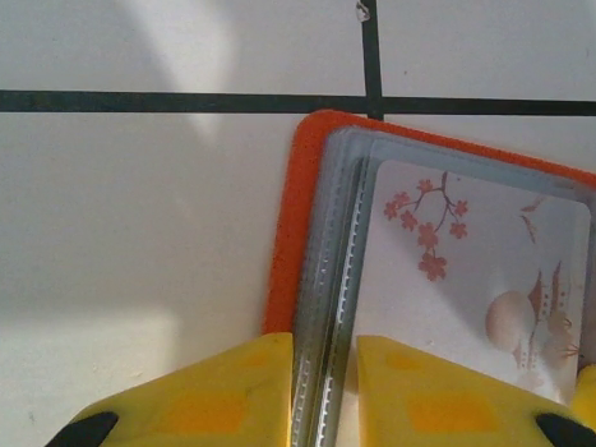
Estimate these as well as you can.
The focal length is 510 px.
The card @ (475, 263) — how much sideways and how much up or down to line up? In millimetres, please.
right by 32 mm and up by 9 mm

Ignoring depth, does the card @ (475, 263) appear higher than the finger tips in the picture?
yes

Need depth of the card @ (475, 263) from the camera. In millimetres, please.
106 mm

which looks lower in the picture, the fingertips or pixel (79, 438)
pixel (79, 438)

